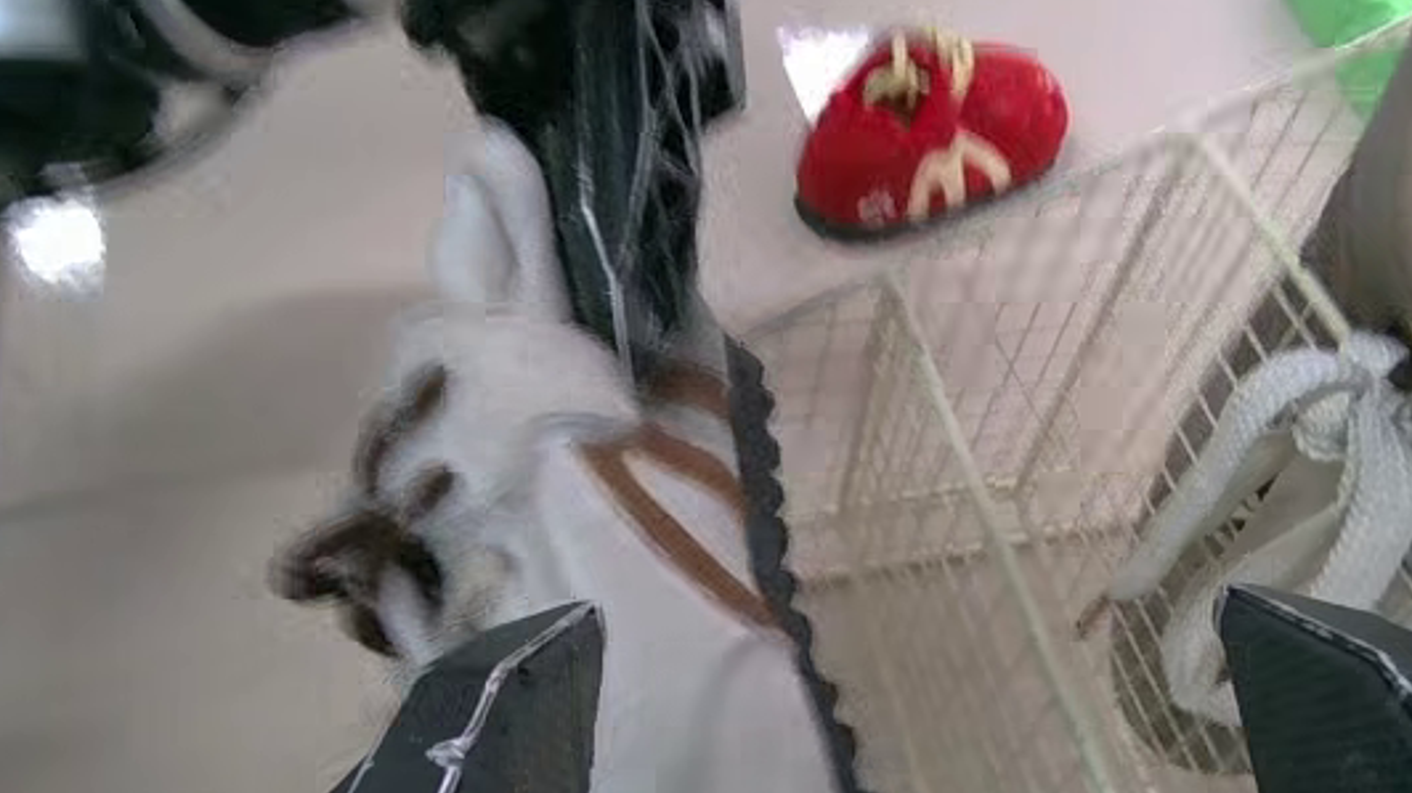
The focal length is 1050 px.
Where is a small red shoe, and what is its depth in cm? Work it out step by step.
Location: (940, 123)
Opposite edges: (800, 170), (1051, 76)
Size in the image = sqrt((1051 - 800)^2 + (170 - 76)^2) = 268 px
Actual size ≈ 11.9 cm
Distance from the camera = focal length * actual size / size in the image = 1050 * 11.9 / 268 = 46.6 cm
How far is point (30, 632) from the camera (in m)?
0.319
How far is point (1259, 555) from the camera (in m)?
0.203
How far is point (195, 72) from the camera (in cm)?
29.8
